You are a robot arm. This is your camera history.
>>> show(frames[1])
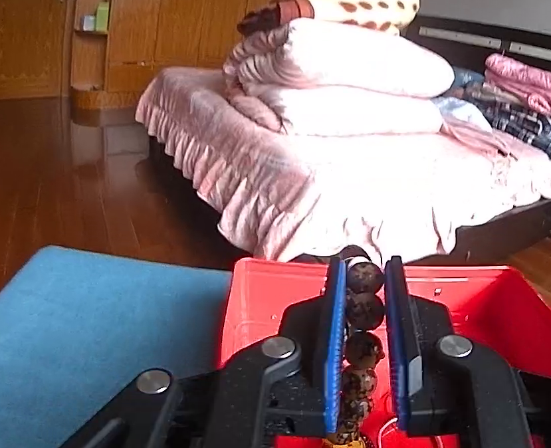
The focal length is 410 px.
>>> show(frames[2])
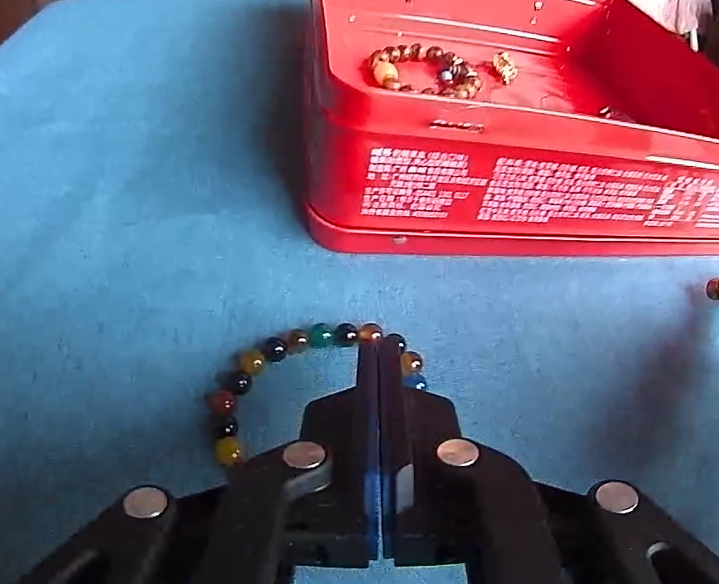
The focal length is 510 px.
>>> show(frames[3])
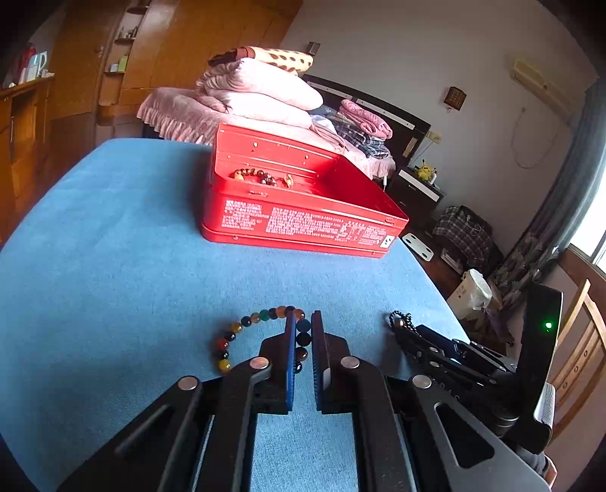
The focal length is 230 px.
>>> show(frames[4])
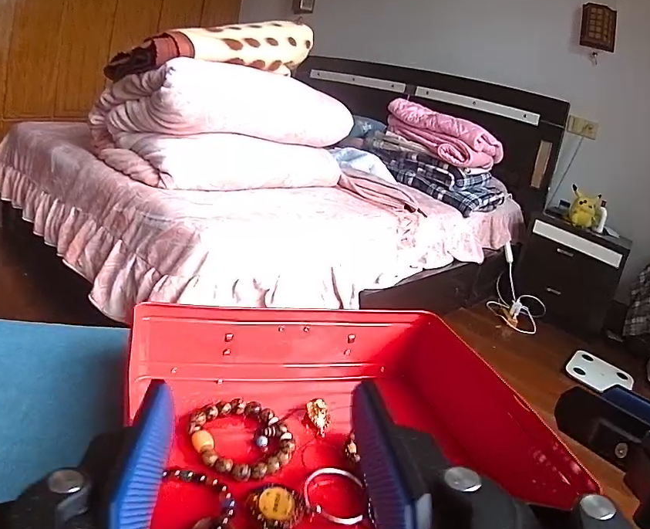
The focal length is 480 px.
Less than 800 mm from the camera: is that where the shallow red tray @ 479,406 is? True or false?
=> True
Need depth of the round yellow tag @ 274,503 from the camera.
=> The depth is 248 mm.
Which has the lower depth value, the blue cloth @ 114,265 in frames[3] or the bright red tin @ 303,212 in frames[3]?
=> Looks like the blue cloth.
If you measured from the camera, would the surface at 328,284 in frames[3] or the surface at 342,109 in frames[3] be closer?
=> The nearer one is the surface at 328,284 in frames[3].
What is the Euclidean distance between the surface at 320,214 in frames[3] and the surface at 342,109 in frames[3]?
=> approx 1898 mm
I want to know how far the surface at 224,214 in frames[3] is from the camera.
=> Somewhere near 196 mm.
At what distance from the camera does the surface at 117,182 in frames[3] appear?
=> 218 mm from the camera.
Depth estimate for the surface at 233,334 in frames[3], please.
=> I'd say 150 mm.
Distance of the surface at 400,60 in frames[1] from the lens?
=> I'd estimate 1127 mm.
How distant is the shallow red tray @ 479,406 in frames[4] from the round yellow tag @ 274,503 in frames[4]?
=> That's roughly 170 mm.
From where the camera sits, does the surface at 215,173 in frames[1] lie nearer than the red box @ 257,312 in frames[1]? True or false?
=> False
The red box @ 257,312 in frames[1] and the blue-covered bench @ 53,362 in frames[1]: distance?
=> I'd say 180 mm.
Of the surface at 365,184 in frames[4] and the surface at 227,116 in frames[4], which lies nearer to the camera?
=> Looks like the surface at 227,116 in frames[4].
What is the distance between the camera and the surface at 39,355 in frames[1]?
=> Roughly 278 mm.
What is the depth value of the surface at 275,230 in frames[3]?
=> Approximately 227 mm.
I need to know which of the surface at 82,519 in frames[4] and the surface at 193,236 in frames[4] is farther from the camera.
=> The surface at 193,236 in frames[4] is the farther one.
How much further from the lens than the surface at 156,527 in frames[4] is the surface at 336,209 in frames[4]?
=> The surface at 336,209 in frames[4] sits 1058 mm further back.
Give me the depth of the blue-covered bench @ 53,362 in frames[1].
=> 276 mm or so.
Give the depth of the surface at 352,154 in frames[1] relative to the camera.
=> Approximately 1024 mm.
